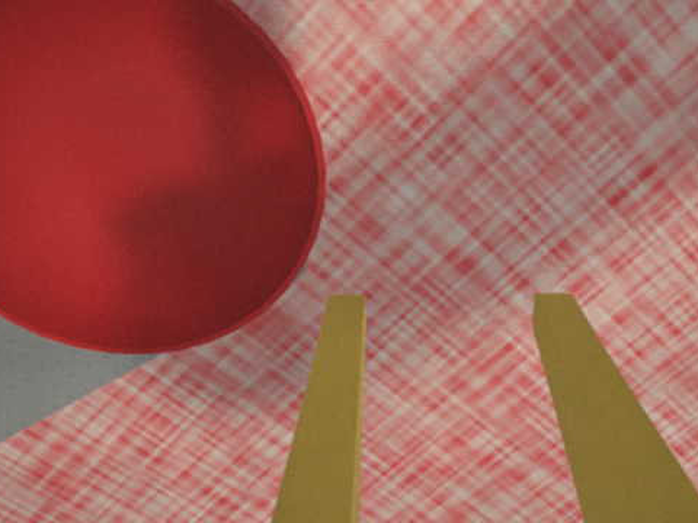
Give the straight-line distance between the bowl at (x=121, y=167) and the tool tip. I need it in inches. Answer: 10.4 inches.
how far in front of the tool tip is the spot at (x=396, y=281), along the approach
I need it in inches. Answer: 9.0 inches.
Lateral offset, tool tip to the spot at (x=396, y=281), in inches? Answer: 0.2 inches left.
